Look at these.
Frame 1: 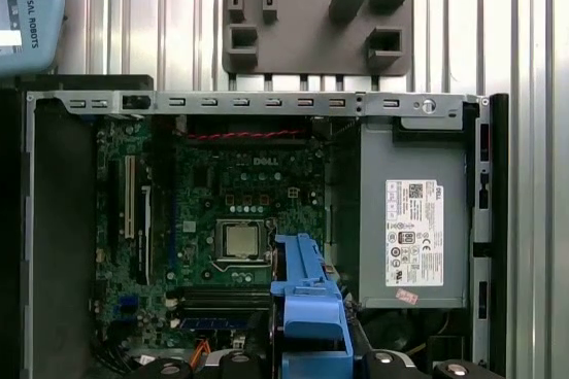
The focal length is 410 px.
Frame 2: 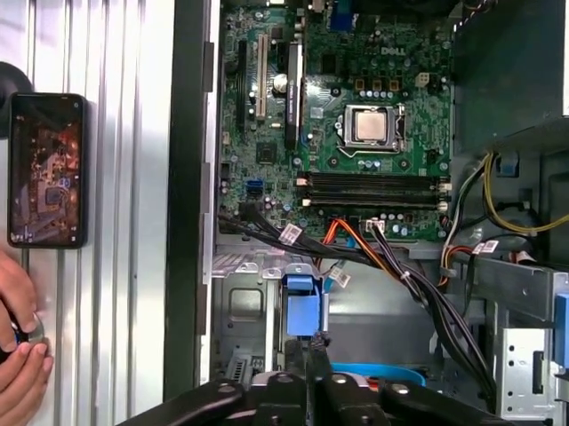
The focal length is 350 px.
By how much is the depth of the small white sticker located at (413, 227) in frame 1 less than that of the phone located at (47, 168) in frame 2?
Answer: 7.5 cm
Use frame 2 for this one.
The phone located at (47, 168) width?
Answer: 8.2 cm
